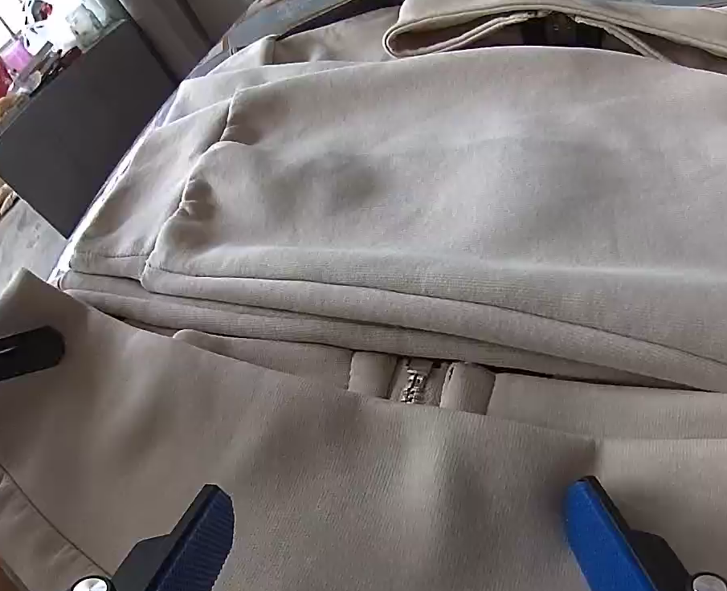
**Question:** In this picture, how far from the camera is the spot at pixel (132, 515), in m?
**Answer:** Looks like 0.143m.

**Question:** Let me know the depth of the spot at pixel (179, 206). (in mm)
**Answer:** About 215mm from the camera.

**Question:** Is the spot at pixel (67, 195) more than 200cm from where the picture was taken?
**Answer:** No

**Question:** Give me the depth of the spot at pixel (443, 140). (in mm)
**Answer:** Approximately 200mm.

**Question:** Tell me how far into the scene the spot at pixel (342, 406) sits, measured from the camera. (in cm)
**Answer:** It's 13.8cm away.

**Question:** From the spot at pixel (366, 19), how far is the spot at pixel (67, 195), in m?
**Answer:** ~1.299m

